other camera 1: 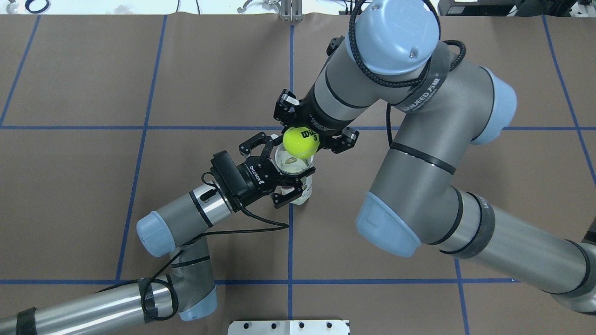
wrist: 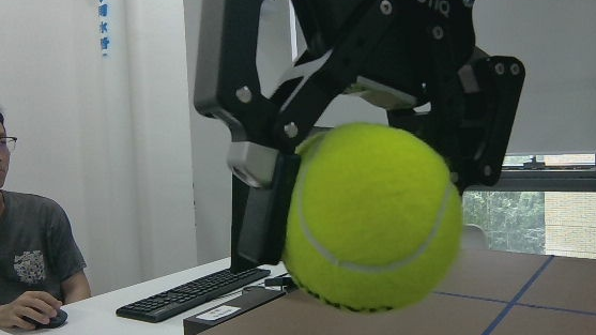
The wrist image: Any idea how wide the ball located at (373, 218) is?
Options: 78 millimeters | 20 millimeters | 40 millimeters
78 millimeters
